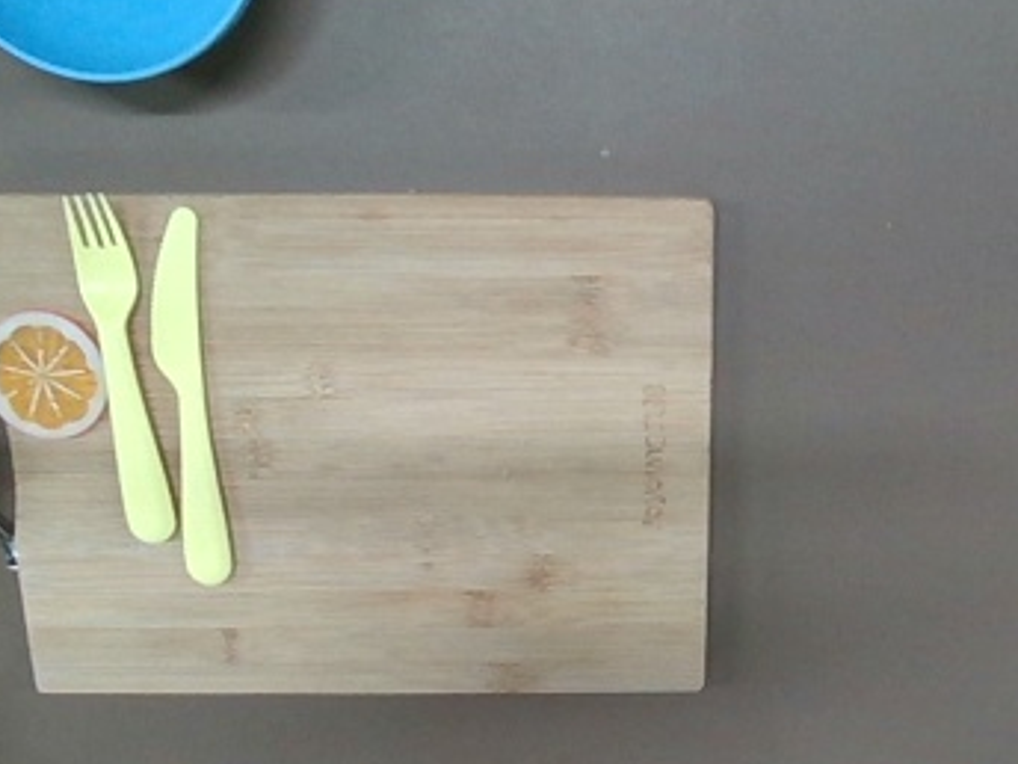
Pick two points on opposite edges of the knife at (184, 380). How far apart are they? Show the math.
Actual size ≈ 16.5 cm
Endpoints: (168, 227), (206, 583)
Apparent size = √((206 − 168)² + (583 − 227)²) = 358 px
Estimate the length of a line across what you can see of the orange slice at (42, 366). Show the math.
Actual size ≈ 5.7 cm
Endpoints: (42, 312), (42, 436)
Apparent size = 436 − 312 = 124 px
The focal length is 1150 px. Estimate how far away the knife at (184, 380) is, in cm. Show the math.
Distance from the camera = focal length × actual size ÷ apparent size = 1150 × 16.5 ÷ 358 = 53.0 cm
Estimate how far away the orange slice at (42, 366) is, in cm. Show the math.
Distance from the camera = focal length × actual size ÷ apparent size = 1150 × 5.7 ÷ 124 = 52.9 cm
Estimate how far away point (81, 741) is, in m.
0.580
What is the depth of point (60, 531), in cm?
53.9
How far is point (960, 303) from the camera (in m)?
0.539
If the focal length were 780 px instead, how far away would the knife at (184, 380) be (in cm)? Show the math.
Distance from the camera = focal length × actual size ÷ apparent size = 780 × 16.5 ÷ 358 = 35.9 cm
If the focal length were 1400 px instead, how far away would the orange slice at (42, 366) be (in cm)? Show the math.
Distance from the camera = focal length × actual size ÷ apparent size = 1400 × 5.7 ÷ 124 = 64.4 cm
